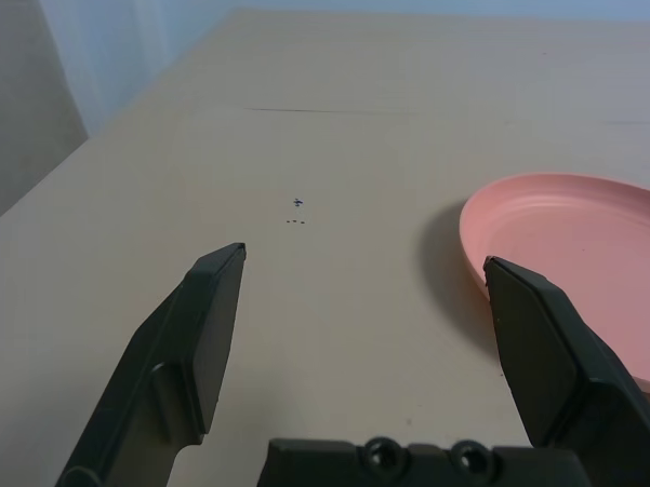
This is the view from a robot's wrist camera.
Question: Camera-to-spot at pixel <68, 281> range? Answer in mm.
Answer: 263mm

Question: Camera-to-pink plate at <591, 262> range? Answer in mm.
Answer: 269mm

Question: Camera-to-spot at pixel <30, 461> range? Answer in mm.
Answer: 181mm

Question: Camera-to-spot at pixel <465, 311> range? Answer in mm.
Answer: 241mm

